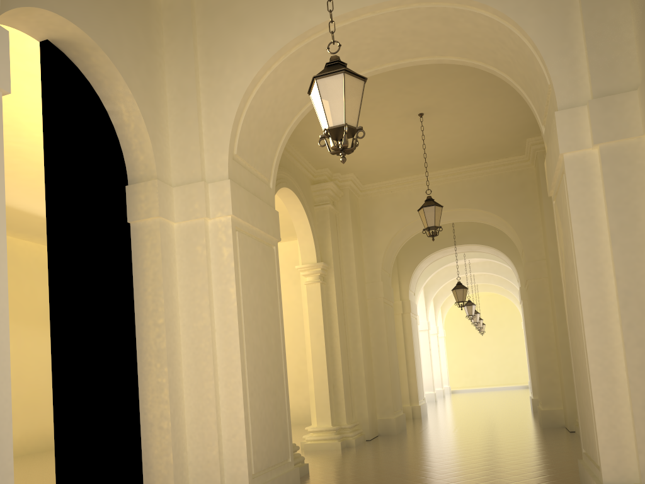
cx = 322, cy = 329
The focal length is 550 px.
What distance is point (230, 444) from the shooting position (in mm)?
6286

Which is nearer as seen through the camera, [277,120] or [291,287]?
[277,120]

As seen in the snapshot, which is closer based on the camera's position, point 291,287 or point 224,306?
point 224,306

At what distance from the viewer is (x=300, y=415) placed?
19.8 metres

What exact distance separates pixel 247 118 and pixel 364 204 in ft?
27.4

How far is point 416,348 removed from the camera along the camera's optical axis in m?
19.3

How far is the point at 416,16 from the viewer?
20.5 feet

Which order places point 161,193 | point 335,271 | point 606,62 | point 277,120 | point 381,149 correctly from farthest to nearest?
point 335,271 > point 381,149 > point 277,120 > point 161,193 > point 606,62

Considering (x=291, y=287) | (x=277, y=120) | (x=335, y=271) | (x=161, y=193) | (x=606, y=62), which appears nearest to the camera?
(x=606, y=62)

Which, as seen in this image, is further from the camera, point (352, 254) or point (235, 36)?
point (352, 254)

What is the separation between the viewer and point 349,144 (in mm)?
11966

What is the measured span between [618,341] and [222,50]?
5459mm

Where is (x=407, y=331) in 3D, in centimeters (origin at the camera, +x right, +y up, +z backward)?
(288, -4, -1878)

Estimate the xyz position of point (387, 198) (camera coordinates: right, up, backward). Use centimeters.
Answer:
(173, 348, -1463)

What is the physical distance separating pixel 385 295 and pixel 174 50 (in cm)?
902

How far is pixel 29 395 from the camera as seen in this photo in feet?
56.2

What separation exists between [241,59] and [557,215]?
162 inches

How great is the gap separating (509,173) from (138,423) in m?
11.2

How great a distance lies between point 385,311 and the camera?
14631 millimetres

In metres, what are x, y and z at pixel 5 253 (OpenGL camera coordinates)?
(-1.96, 0.47, -3.41)

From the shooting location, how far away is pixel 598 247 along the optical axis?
5.21m

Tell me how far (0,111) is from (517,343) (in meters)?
38.5

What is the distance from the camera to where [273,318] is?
7336mm
